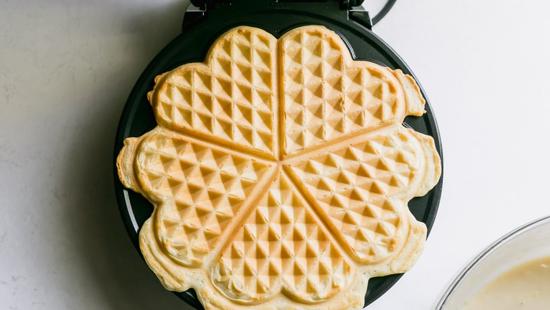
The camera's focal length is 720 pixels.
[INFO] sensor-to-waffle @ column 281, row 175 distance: 46 centimeters
